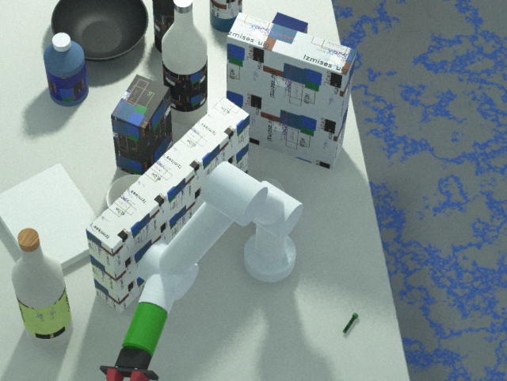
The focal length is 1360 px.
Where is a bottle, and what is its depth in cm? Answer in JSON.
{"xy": [185, 66], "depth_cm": 225.8}
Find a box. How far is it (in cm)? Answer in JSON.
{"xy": [162, 201], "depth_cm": 207.8}
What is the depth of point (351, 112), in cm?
243.0
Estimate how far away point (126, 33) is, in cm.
250.0
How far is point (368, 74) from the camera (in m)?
3.42
